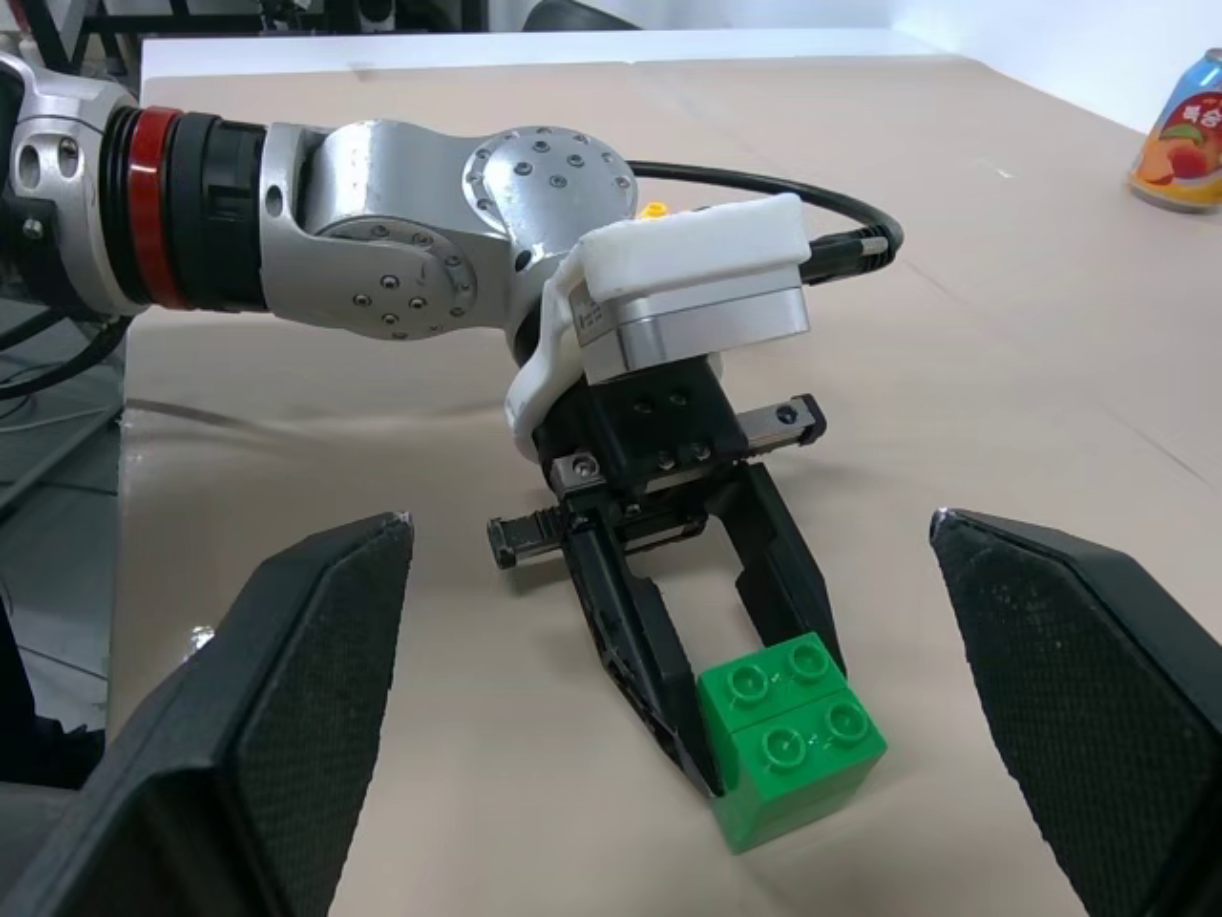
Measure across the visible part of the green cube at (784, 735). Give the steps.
True size ~ 3.4 cm
Opposite edges: (720, 763), (861, 703)
Apparent size = sqrt((861 - 720)**2 + (763 - 703)**2) = 153 px
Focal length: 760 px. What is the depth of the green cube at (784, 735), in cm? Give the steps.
Distance = focal length * true size / apparent size = 760 * 3.4 / 153 = 16.9 cm
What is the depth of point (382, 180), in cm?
21.0
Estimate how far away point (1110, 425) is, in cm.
31.8
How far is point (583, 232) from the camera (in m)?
0.215
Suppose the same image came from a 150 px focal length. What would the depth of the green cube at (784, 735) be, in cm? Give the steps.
Distance = focal length * true size / apparent size = 150 * 3.4 / 153 = 3.3 cm
